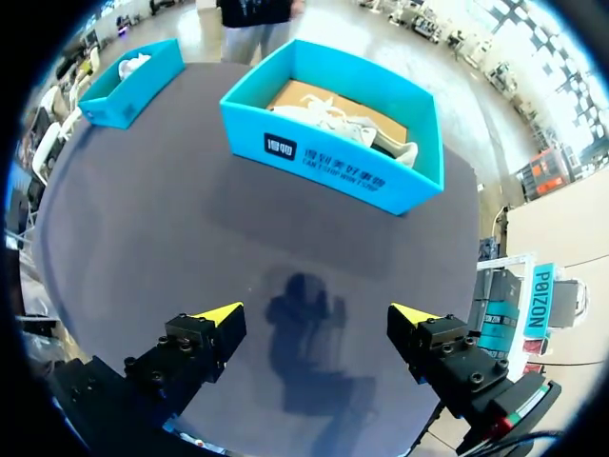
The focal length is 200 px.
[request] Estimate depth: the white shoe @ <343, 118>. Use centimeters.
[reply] Looking through the camera, the white shoe @ <343, 118> is about 30.6 centimeters away.
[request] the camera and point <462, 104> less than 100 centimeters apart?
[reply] no
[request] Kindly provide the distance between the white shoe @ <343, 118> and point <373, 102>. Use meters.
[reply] The actual distance between the white shoe @ <343, 118> and point <373, 102> is close to 0.215 meters.
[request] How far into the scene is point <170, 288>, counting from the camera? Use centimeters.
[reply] From the viewpoint of this photo, point <170, 288> is 28.1 centimeters away.
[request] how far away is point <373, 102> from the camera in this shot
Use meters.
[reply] Seen from the camera, point <373, 102> lies at a depth of 0.429 meters.
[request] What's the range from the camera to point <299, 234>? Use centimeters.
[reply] Point <299, 234> is at a depth of 35.1 centimeters.
